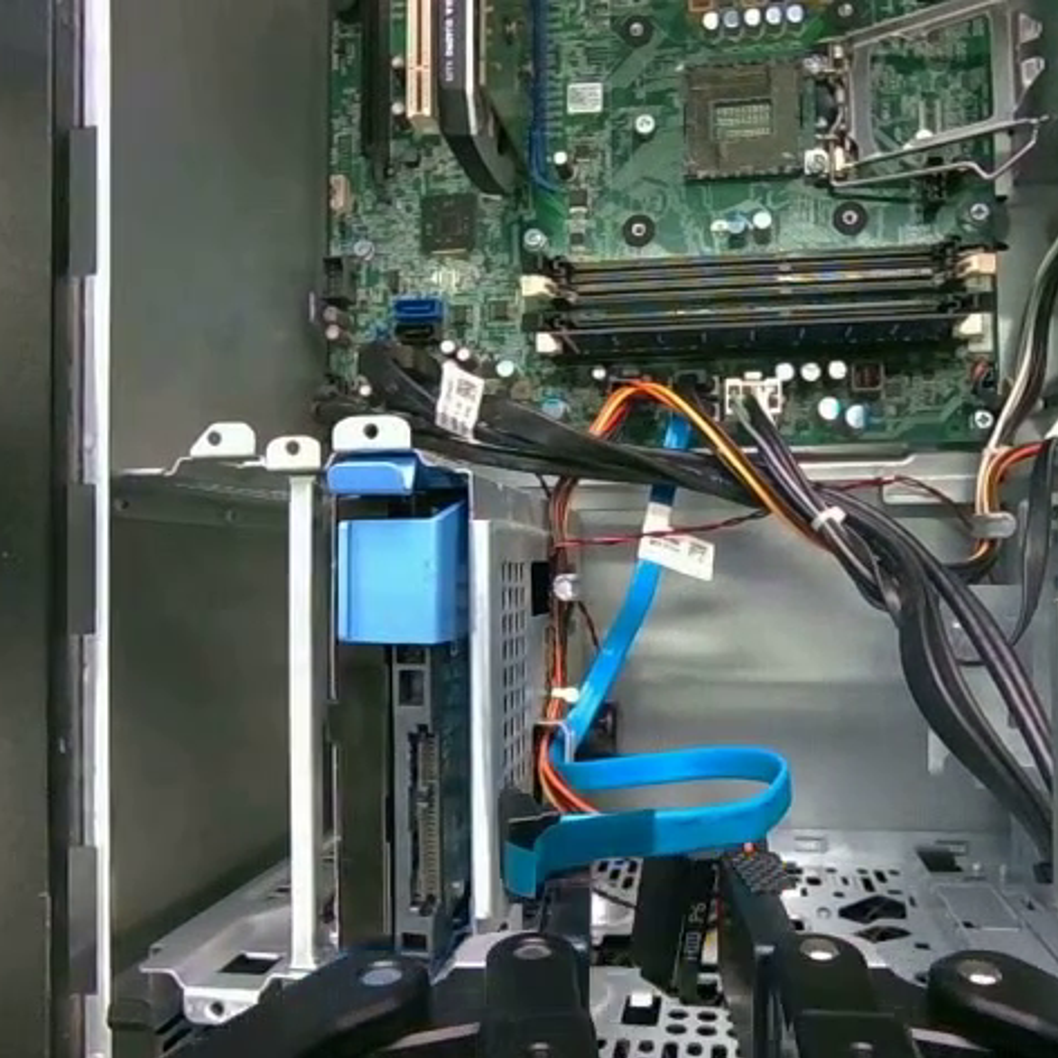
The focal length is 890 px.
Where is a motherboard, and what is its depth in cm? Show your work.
Location: (725, 200)
Endpoints: (330, 224), (998, 224)
Size in the image = 998 - 330 = 668 px
Actual size ≈ 24.4 cm
Depth = focal length × actual size / size in the image = 890 × 24.4 / 668 = 32.5 cm
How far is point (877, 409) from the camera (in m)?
0.312
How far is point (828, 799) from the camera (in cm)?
33.0
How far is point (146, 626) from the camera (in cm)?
23.5
